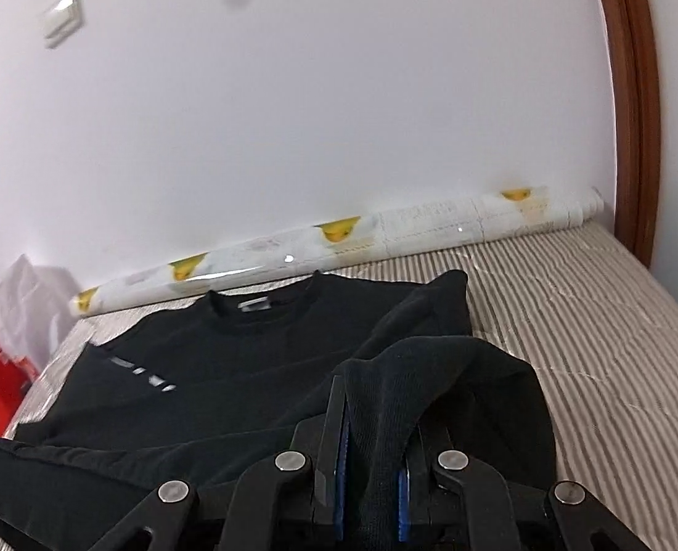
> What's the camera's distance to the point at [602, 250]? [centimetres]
39 centimetres
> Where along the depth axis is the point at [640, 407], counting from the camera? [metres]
0.22 metres
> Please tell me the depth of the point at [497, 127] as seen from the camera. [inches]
18 inches
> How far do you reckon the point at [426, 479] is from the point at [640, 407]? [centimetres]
27 centimetres
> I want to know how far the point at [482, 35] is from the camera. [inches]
15 inches
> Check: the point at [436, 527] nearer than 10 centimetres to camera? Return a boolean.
true
